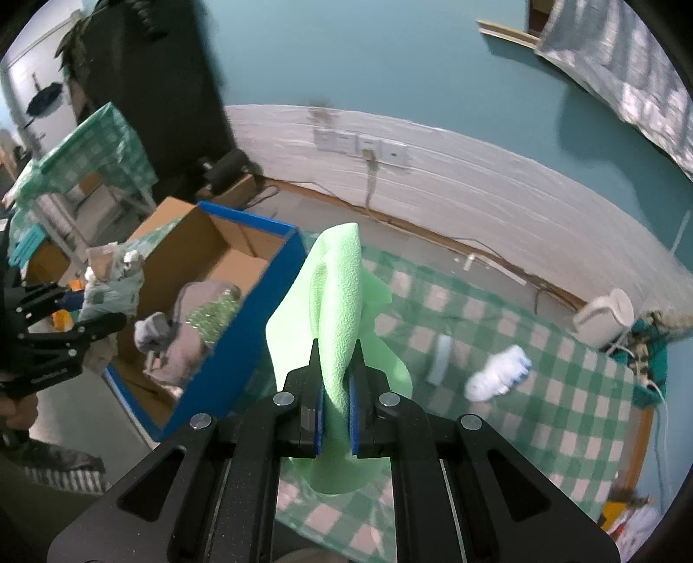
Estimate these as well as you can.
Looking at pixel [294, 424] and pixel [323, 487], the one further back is pixel [323, 487].
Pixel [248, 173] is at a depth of 1101 mm.
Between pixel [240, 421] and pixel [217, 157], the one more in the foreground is pixel [240, 421].
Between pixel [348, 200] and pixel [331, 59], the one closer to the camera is pixel [331, 59].
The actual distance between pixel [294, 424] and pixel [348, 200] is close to 1006 mm.
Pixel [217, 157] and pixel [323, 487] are 1281 mm apart.
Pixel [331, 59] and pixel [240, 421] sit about 831 mm from each other.
